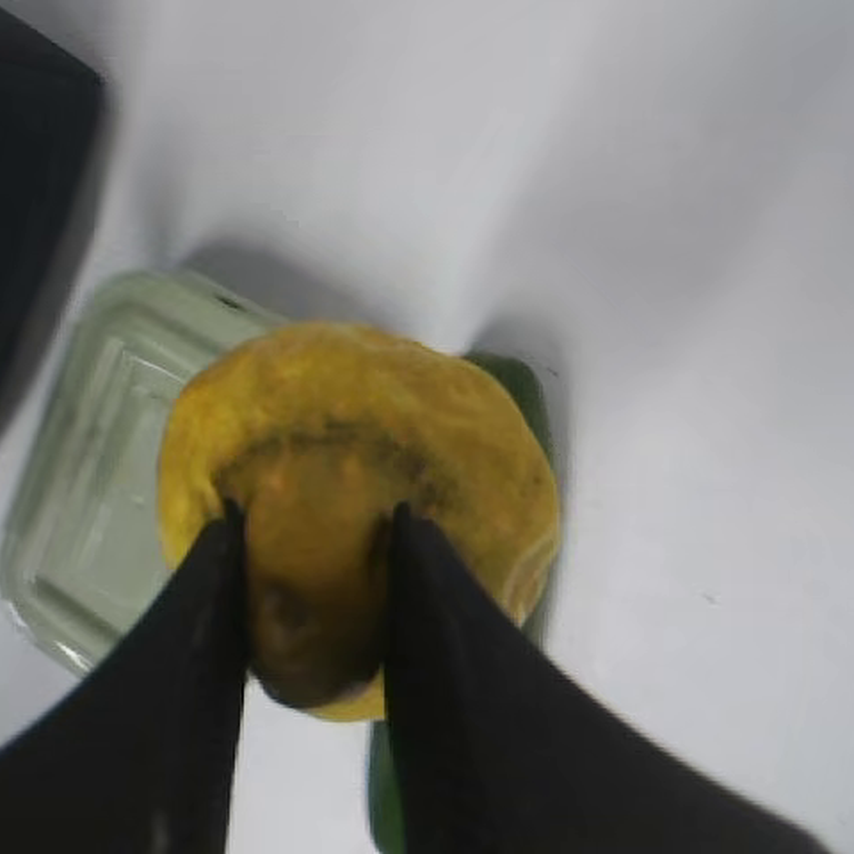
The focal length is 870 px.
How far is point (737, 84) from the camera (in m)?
0.275
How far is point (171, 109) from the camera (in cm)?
35.2
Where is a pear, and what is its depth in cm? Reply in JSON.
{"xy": [465, 447], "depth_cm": 12.5}
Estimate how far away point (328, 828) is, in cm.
33.9
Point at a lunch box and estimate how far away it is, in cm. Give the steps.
Location: (100, 483)
Edge pixels: (33, 640), (201, 276)
Size in pixels = √((201 - 33)² + (640 - 276)²) = 401 px
Physical size ≈ 14.4 cm
Depth = focal length × physical size / size in pixels = 870 × 14.4 / 401 = 31.2 cm
